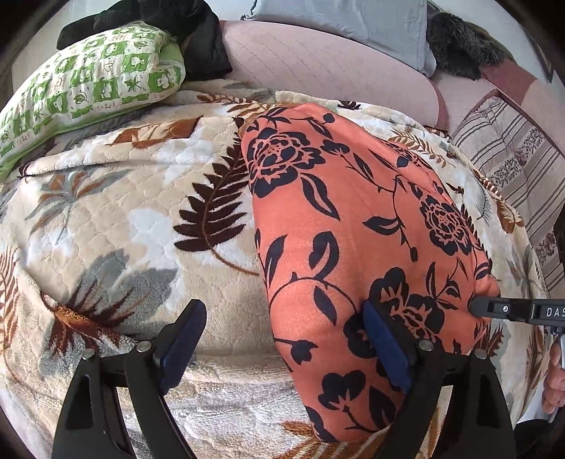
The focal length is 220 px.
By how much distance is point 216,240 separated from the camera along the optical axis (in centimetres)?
17.3

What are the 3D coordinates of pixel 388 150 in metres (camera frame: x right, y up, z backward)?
(0.112, 0.097, -0.192)

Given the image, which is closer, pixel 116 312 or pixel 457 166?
pixel 116 312

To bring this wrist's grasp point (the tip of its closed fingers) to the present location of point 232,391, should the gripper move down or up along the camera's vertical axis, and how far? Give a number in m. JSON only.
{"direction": "down", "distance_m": 0.055}

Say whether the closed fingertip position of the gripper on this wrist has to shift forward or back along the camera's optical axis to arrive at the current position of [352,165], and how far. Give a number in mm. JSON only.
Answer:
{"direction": "forward", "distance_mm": 22}

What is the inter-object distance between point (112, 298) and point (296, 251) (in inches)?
5.56

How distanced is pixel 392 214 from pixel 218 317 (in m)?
0.14

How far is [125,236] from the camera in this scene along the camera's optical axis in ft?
0.51

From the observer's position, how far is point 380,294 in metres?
0.12

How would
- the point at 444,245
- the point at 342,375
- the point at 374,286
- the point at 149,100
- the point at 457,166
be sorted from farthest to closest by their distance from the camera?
the point at 457,166, the point at 149,100, the point at 444,245, the point at 374,286, the point at 342,375

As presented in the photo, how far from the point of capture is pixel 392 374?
67 millimetres

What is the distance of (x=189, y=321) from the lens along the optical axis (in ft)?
0.29

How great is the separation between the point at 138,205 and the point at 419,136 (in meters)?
0.62

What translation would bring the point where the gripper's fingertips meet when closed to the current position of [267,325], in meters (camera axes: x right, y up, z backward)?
(-0.009, -0.022, -0.012)

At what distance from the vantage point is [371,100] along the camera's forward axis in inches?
16.29

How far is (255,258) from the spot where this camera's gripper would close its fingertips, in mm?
51

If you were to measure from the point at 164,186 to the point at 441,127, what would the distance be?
0.76m

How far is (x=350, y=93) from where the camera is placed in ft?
1.31

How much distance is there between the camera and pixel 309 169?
142 millimetres

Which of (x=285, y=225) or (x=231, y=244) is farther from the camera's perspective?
(x=231, y=244)

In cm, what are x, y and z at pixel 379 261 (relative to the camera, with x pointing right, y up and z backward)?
(5.9, -1.1, -12.1)

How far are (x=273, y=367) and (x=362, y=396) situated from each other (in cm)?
6.0

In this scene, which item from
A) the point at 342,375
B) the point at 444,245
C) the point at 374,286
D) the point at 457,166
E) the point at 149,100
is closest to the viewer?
the point at 342,375

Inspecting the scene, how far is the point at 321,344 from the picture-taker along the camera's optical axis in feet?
0.30

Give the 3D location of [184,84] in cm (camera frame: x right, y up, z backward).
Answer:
(-19.2, 31.5, -31.1)

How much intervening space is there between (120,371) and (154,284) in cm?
9.3

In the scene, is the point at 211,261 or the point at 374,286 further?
the point at 211,261
